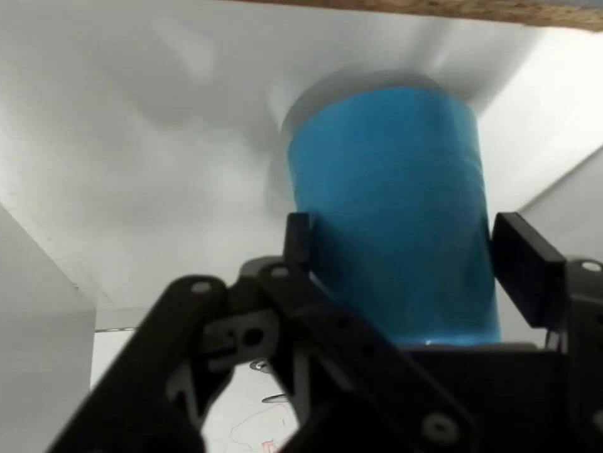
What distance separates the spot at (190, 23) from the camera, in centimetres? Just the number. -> 13.7
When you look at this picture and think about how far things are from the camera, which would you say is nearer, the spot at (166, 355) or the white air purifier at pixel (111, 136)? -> not in view
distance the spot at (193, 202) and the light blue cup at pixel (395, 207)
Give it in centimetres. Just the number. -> 11.4
